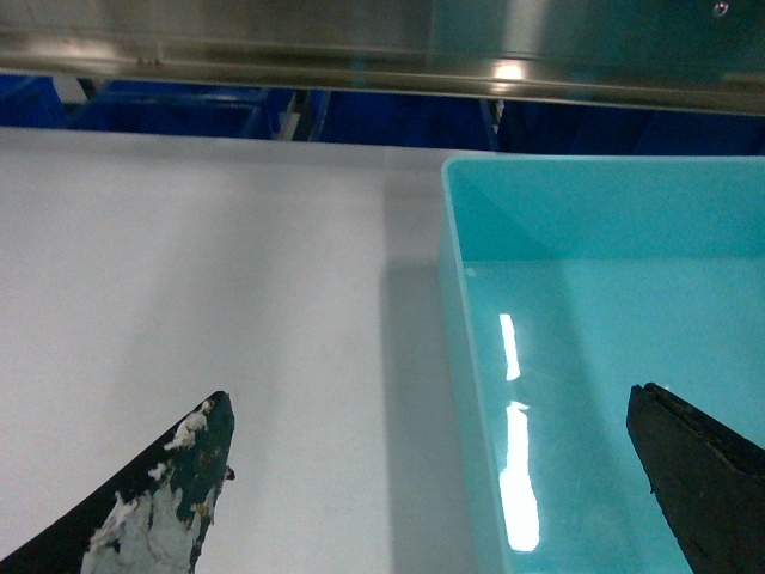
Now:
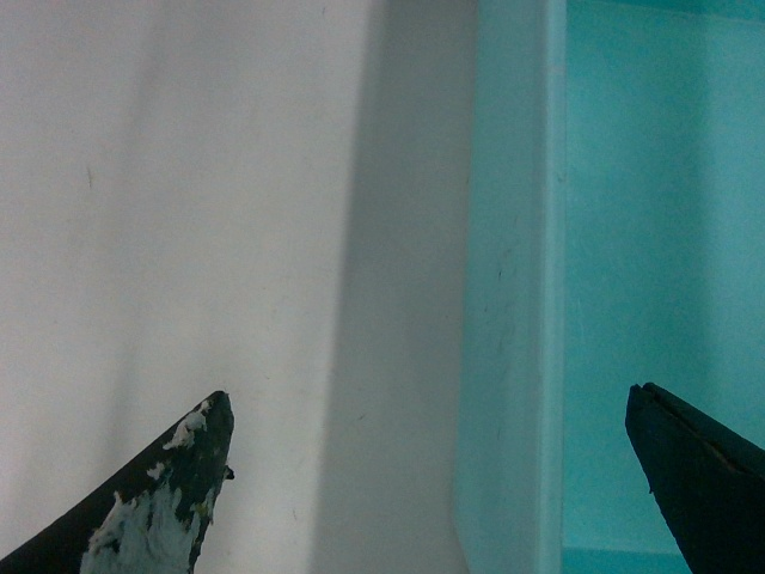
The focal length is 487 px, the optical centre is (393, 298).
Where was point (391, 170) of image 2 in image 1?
[407, 368]
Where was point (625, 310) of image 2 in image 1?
[553, 430]
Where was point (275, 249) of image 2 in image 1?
[349, 420]
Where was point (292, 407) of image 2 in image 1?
[370, 513]
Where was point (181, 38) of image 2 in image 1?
[284, 313]
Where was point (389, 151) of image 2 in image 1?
[404, 358]
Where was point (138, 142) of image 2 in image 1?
[267, 371]
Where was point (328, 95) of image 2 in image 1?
[366, 332]
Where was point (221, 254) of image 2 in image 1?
[320, 427]
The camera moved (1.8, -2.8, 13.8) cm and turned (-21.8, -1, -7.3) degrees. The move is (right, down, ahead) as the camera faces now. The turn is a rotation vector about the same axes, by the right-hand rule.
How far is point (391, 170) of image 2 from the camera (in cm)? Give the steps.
In image 1: (407, 368)
Lens distortion: small
Without the rotation = (407, 368) rotated by (21.8, 1, 7.3) degrees = (419, 182)
Disparity in x = 419 - 391 = 28 px
Pixels from centre = 419 - 393 = 26 px
Depth = (focal length * move right - pixels from centre * move ahead) / disparity = (487 * 1.8 - 26 * 13.8) / 28 = (876.6 - 358.8) / 28 = 517.8 / 28 = 18.5 cm
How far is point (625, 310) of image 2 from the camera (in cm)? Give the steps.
In image 1: (553, 430)
Lens distortion: small
Without the rotation = (553, 430) rotated by (21.8, 1, 7.3) degrees = (551, 261)
Disparity in x = 551 - 625 = -74 px
Pixels from centre = 551 - 393 = 158 px
Depth = (focal length * move right - pixels from centre * move ahead) / disparity = (487 * 1.8 - 158 * 13.8) / (-74) = (876.6 - 2180.4) / (-74) = -1303.8 / (-74) = 17.6 cm
